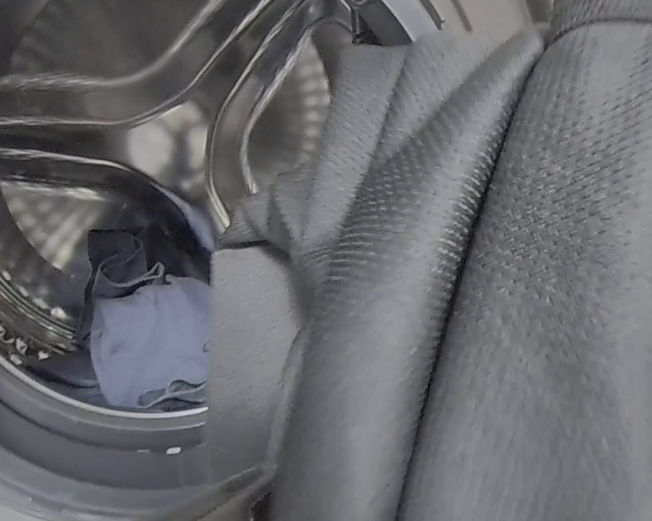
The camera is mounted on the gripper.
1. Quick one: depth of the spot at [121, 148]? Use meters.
0.432 m
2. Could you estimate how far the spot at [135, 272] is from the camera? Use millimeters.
465 mm
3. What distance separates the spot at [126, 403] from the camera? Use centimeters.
37.6 cm
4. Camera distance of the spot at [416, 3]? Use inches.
7.2 in
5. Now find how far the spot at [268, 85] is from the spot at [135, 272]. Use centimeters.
23.4 cm
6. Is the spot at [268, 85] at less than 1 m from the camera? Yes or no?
yes
